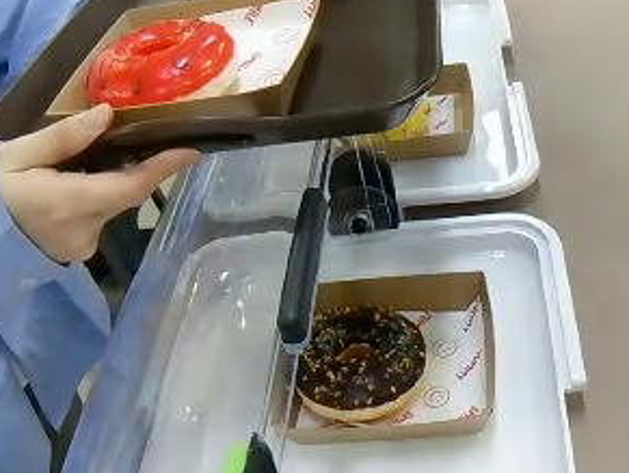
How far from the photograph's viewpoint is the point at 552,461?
449mm

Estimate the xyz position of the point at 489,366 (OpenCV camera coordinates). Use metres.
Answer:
(0.115, 0.087, 0.508)

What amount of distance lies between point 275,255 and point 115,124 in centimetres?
22.7

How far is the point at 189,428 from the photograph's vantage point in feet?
1.727

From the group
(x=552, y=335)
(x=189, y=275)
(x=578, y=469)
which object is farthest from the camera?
(x=189, y=275)

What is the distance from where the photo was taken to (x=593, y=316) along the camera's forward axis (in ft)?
1.778

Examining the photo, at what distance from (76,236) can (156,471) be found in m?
0.180

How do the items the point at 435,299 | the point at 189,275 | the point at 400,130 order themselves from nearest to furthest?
the point at 435,299 < the point at 189,275 < the point at 400,130

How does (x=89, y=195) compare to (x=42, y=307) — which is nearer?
(x=89, y=195)

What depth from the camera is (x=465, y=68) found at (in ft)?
2.576

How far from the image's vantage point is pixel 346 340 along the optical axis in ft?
1.757

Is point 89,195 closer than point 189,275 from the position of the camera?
Yes

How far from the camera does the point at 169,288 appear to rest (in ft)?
1.991

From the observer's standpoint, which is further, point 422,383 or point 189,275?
point 189,275

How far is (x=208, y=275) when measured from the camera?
24.75 inches

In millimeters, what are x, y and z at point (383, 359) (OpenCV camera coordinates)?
(45, 82, 516)

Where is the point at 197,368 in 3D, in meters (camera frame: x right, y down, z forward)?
(-0.086, 0.096, 0.565)

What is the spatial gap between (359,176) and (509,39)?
33.9 cm

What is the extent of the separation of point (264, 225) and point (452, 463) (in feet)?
0.918

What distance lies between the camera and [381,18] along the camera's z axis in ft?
1.736

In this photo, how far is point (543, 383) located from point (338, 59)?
0.823ft

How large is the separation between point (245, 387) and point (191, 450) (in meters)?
0.061

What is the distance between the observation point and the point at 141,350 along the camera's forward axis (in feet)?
1.827
